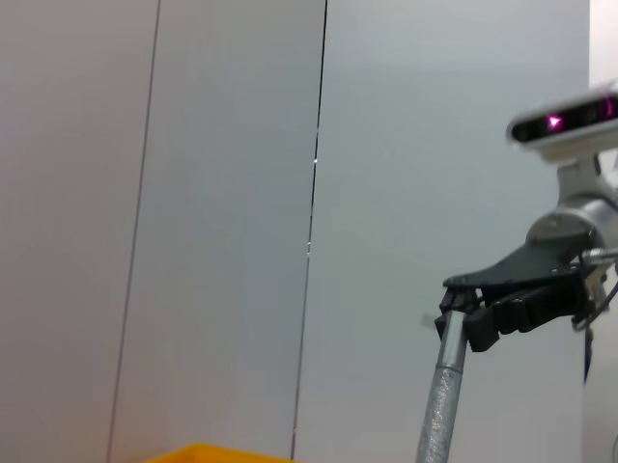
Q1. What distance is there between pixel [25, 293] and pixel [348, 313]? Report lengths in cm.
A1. 53.1 cm.

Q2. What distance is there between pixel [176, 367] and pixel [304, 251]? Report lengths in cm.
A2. 33.9 cm.

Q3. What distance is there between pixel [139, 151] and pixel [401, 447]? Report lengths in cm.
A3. 56.5 cm.

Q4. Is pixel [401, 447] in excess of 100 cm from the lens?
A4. No.

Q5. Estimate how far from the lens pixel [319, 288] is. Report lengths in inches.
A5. 36.1 in.

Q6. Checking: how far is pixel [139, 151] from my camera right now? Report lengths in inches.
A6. 22.4 in.

